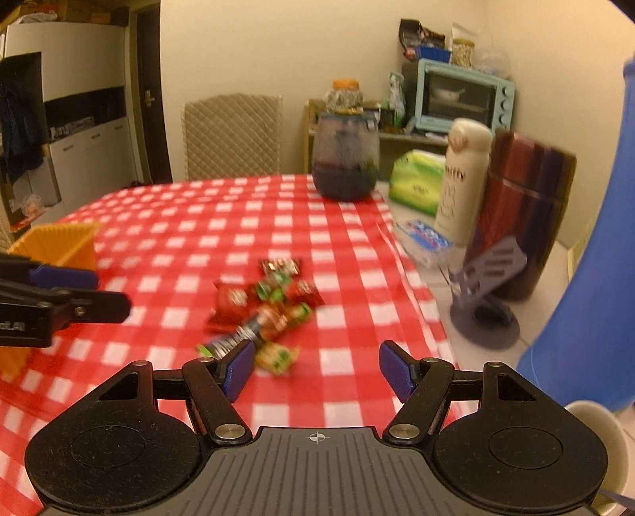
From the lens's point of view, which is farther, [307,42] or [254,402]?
[307,42]

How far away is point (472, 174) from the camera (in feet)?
1.162

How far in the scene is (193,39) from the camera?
0.995m

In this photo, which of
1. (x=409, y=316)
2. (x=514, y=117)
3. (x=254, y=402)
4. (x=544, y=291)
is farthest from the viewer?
(x=514, y=117)

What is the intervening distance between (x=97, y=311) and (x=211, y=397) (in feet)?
0.387

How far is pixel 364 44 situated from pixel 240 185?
3.412 feet

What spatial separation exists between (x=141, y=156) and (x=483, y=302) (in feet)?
11.382

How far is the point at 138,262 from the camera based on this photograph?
14.42 inches

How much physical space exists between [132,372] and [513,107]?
1.444 meters

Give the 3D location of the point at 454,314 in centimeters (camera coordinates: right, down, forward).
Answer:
(15.0, 4.5, 29.8)

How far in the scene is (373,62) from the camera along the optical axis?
1.100 metres

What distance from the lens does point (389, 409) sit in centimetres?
21.0

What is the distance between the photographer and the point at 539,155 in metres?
0.228

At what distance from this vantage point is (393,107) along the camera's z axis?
3.534ft

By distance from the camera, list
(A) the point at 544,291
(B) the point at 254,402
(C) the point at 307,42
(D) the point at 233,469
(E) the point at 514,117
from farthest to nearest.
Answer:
(C) the point at 307,42 > (E) the point at 514,117 > (A) the point at 544,291 > (B) the point at 254,402 > (D) the point at 233,469

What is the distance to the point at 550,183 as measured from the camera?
232 millimetres

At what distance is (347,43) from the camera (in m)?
1.052

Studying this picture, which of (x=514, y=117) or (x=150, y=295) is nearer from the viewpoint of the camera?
(x=150, y=295)

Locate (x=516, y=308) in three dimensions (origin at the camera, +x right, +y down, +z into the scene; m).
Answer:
(0.247, 0.043, 0.306)

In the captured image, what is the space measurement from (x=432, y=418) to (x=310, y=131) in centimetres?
106.2

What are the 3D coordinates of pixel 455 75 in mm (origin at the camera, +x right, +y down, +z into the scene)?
(532, -769, 868)

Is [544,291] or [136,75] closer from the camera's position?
[544,291]

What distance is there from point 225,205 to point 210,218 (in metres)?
0.049
